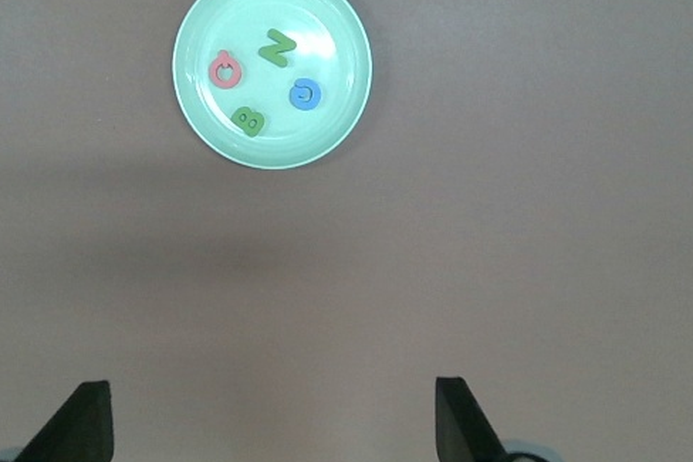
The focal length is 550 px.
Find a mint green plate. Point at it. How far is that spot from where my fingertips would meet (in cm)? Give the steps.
Where the fingertips would meet: at (273, 388), depth: about 16.4 cm
Mint green plate: at (273, 64), depth: about 56.6 cm
Forward = object depth - fingertip depth = 56.6 - 16.4 = 40.2 cm
Right of the fingertips: about -2.7 cm
Down from the fingertips: about -18.7 cm
Straight-line distance = sqrt(forward^2 + right^2 + down^2) = sqrt(40.2^2 + (-2.7)^2 + (-18.7)^2) = 44.4 cm
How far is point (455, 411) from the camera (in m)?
0.129
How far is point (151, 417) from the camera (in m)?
0.647
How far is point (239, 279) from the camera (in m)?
0.613
